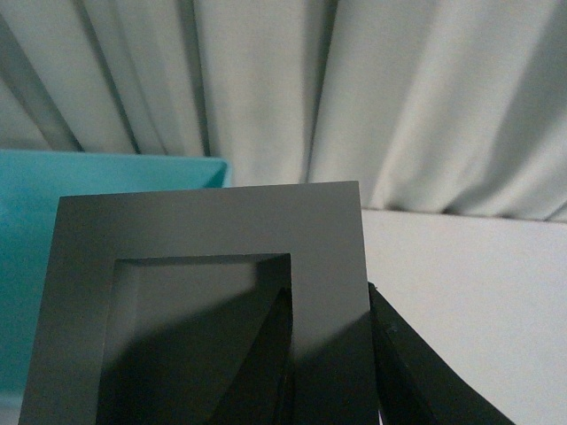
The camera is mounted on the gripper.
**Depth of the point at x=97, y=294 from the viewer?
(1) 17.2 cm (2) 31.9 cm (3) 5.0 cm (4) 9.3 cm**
4

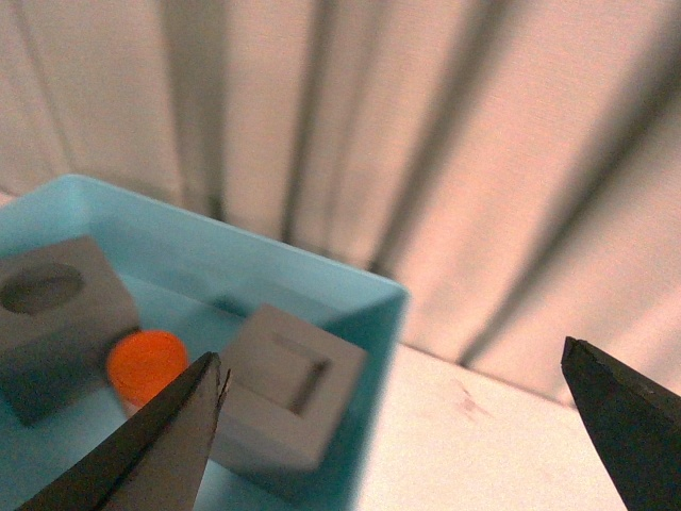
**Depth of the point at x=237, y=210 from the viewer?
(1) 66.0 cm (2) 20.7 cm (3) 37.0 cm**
3

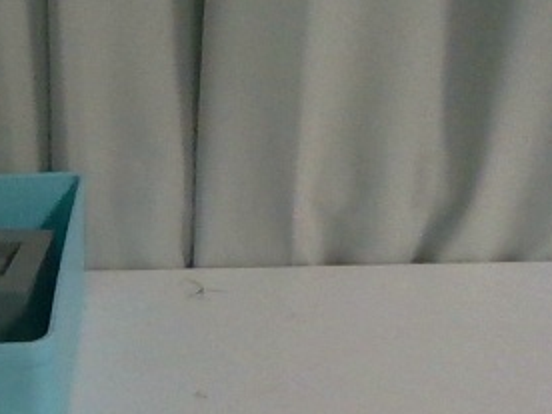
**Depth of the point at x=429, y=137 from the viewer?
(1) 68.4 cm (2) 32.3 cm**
1

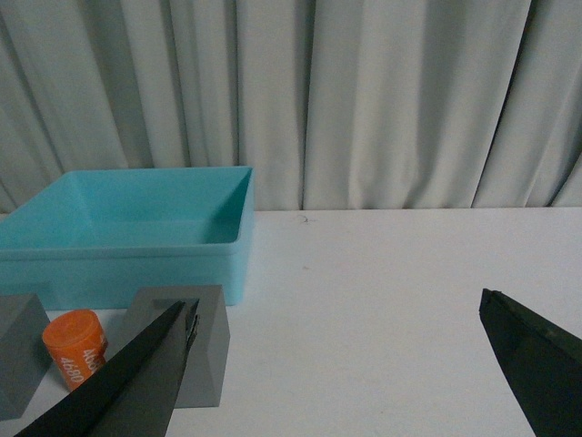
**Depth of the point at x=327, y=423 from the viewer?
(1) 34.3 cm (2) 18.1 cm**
1

